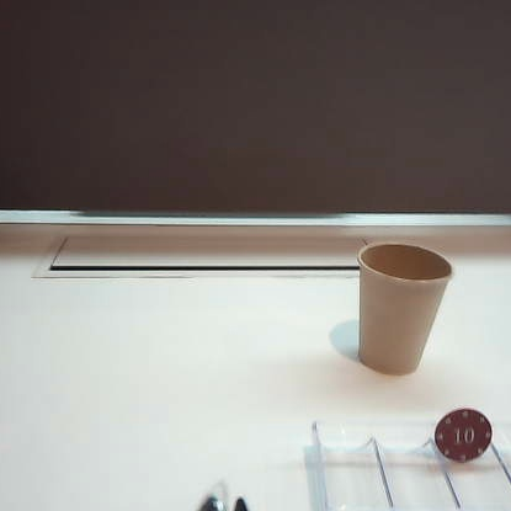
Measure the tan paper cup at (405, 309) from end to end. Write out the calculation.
Physical span ≈ 10.8 cm
Edge pixels: (405, 245), (405, 373)
Apparent span = 373 − 245 = 128 px
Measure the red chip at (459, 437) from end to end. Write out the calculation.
Physical span ≈ 3.7 cm
Edge pixels: (443, 454), (482, 415)
Apparent span = √((482 − 443)² + (454 − 415)²) = 55 px
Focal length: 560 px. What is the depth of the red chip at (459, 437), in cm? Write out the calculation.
Depth = focal length × physical span ÷ apparent span = 560 × 3.7 ÷ 55 = 37.7 cm
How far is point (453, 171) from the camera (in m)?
0.73
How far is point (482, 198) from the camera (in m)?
0.76
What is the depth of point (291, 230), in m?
0.75
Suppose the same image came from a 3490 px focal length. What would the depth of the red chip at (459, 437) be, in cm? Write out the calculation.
Depth = focal length × physical span ÷ apparent span = 3490 × 3.7 ÷ 55 = 234.8 cm
